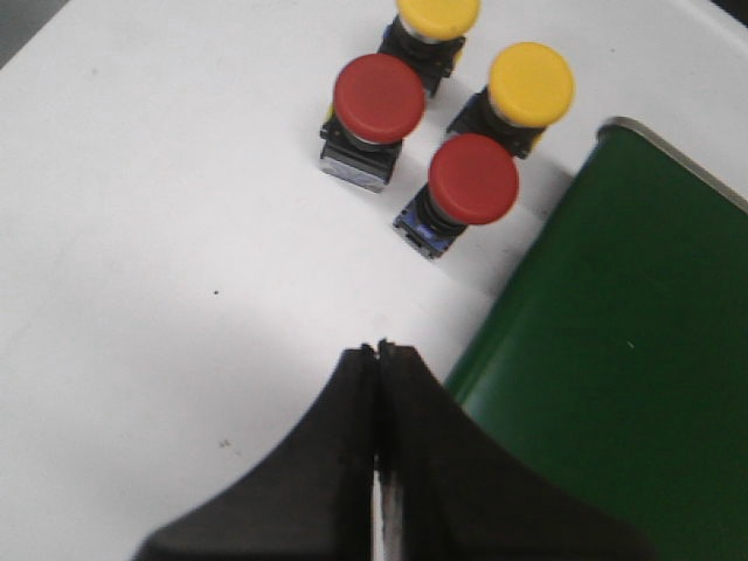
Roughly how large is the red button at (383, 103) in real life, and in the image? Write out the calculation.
True span ≈ 3.8 cm
Edges: (346, 66), (410, 130)
Apparent span = √((410 − 346)² + (130 − 66)²) = 91 px
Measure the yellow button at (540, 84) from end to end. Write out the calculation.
True span ≈ 3.8 cm
Edges: (487, 84), (573, 84)
Apparent span = 573 − 487 = 86 px
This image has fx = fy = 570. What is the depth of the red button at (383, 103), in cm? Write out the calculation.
Depth = focal length × true span / apparent span = 570 × 3.8 / 91 = 23.8 cm
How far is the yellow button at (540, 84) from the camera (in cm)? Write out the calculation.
Depth = focal length × true span / apparent span = 570 × 3.8 / 86 = 25.2 cm
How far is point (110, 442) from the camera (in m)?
0.266
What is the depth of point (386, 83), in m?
0.239
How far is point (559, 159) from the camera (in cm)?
32.6
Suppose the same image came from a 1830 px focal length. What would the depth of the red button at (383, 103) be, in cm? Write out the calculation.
Depth = focal length × true span / apparent span = 1830 × 3.8 / 91 = 76.4 cm
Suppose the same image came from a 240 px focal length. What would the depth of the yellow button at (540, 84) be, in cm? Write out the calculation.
Depth = focal length × true span / apparent span = 240 × 3.8 / 86 = 10.6 cm
